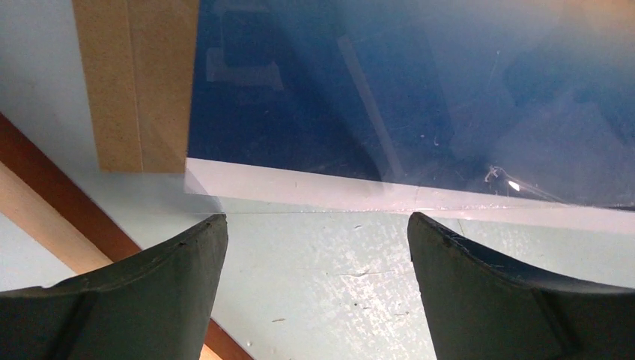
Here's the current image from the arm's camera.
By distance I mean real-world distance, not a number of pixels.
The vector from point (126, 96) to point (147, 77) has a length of 1.1cm.
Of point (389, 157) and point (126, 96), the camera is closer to point (126, 96).
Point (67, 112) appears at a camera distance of 11.9cm.
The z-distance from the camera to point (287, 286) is 17.8cm.
